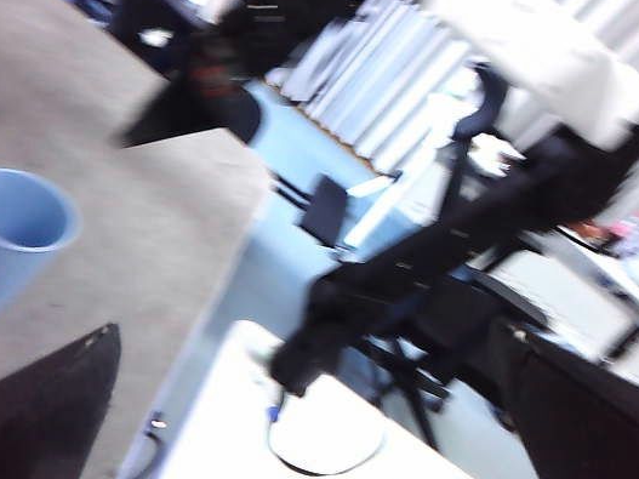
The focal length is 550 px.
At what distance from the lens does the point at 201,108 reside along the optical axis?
1.285ft

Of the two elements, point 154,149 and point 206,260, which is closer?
point 206,260

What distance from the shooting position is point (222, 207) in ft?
2.598

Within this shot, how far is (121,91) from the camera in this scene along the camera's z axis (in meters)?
0.826

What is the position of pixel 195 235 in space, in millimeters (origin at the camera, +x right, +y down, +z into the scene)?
(-160, -5, 709)

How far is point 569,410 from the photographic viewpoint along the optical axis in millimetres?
103

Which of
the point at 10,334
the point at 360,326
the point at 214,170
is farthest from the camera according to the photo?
the point at 214,170

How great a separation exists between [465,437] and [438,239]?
6.195 ft

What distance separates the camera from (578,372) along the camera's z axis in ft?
0.338

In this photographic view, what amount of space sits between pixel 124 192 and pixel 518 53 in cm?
47.9

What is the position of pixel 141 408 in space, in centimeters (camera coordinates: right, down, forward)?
(-15.9, 15.0, 49.2)

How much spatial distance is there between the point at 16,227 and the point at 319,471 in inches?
14.74

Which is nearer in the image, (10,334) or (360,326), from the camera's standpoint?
(10,334)

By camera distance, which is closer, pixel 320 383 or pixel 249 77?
pixel 249 77

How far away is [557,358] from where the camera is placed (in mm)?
109

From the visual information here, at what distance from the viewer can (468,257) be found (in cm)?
53.5

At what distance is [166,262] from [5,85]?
0.978 feet

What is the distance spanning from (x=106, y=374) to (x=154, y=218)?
0.582 metres

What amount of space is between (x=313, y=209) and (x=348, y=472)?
1207mm

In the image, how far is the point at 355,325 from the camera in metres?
0.556

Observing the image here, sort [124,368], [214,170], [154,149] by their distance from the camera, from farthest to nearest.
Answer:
[214,170]
[154,149]
[124,368]

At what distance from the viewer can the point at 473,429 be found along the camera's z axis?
2276mm

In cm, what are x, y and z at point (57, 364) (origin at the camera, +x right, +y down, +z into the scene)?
(-5.0, 2.4, 10.5)
